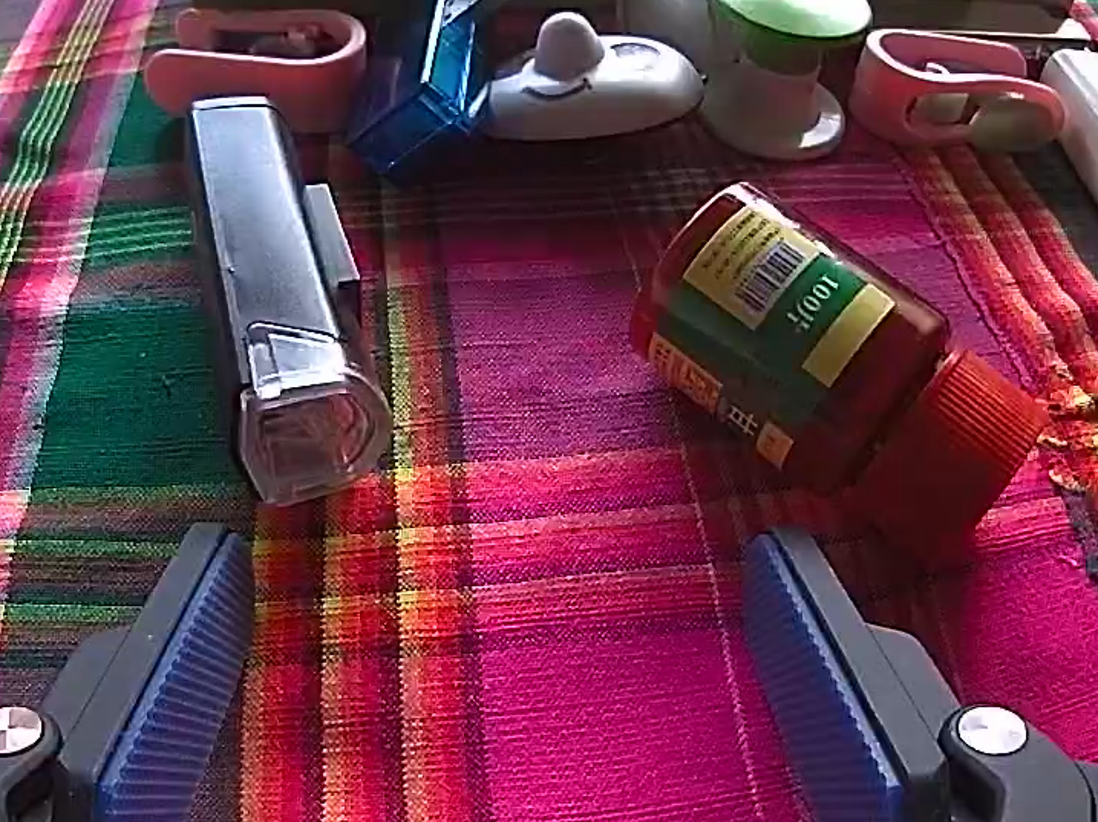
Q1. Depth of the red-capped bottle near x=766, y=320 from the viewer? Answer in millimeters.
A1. Approximately 121 mm

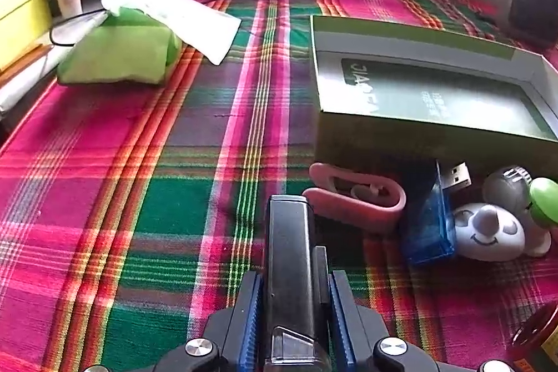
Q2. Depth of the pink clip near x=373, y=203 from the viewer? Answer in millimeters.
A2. Approximately 161 mm

